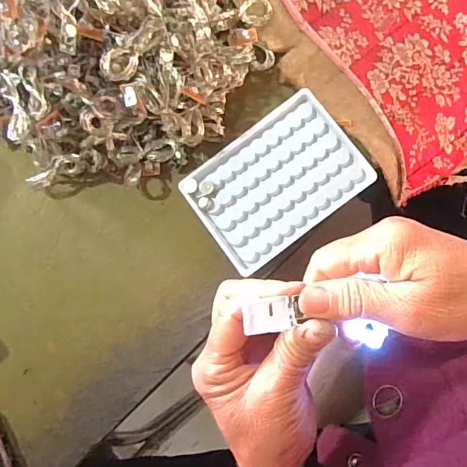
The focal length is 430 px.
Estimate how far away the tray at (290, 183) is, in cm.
34.1
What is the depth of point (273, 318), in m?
0.247
